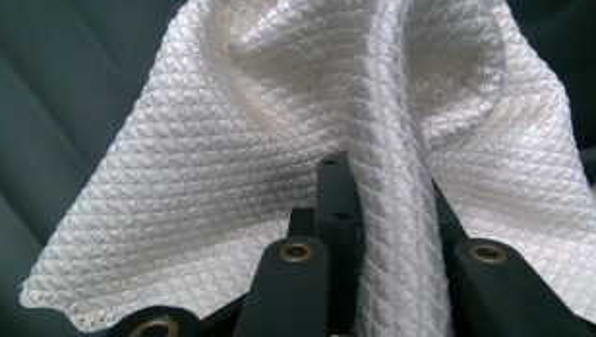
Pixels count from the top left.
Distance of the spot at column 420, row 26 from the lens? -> 11.2 centimetres.
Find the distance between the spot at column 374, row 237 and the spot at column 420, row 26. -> 6.4 centimetres.
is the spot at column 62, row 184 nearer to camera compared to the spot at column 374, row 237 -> No.
